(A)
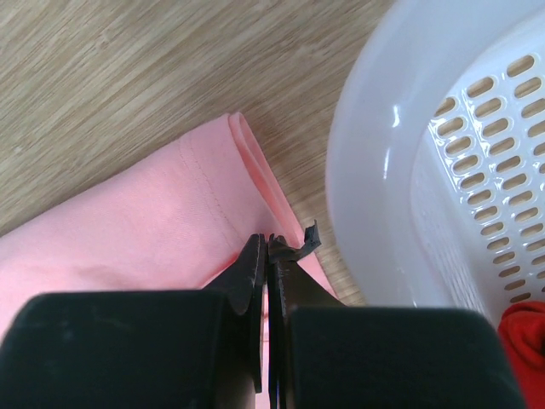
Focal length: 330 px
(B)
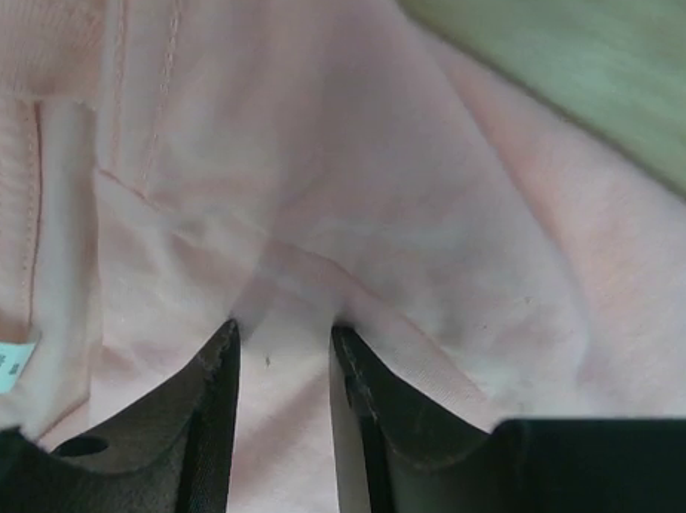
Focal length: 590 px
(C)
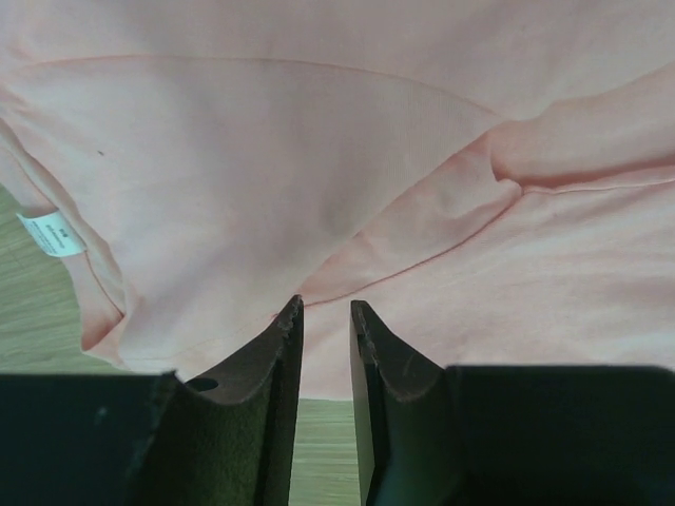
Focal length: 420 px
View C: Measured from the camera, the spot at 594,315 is 6.5 in away.
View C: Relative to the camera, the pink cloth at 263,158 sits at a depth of 6.6 in.
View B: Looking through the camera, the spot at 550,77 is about 4.5 in away.
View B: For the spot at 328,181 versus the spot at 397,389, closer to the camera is the spot at 397,389.
